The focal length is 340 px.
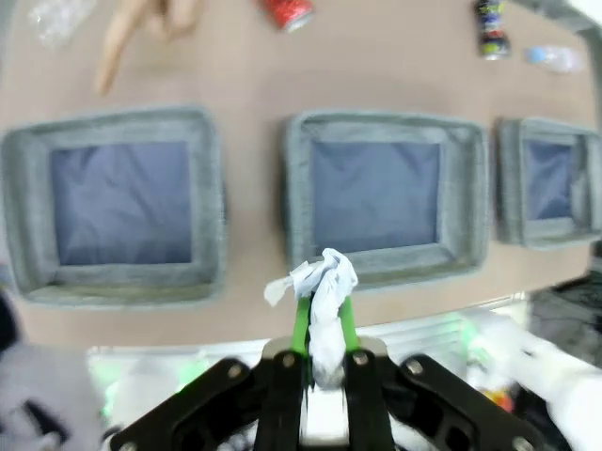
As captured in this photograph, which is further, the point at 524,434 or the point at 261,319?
the point at 261,319

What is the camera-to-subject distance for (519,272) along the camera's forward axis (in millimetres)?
582

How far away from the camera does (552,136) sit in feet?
1.745

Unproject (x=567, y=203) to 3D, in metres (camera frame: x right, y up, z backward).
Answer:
(0.564, 0.060, -0.580)

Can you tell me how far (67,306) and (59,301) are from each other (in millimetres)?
16

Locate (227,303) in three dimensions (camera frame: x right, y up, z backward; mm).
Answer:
(-110, -102, -462)

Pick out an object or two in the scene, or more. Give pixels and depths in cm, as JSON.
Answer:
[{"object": "crumpled white paper ball", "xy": [323, 281], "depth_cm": 14.3}]

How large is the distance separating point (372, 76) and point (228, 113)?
214mm

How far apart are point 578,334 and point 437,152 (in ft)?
9.056

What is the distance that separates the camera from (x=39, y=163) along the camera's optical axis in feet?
1.175

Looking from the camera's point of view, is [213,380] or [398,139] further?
[398,139]

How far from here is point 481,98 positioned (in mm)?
499

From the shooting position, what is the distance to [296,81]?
1.421 feet

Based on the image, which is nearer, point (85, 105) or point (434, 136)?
point (85, 105)

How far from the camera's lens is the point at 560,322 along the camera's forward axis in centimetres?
191.3

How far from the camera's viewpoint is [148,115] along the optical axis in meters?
0.353

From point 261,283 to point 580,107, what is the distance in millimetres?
789

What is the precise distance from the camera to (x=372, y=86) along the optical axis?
1.498ft
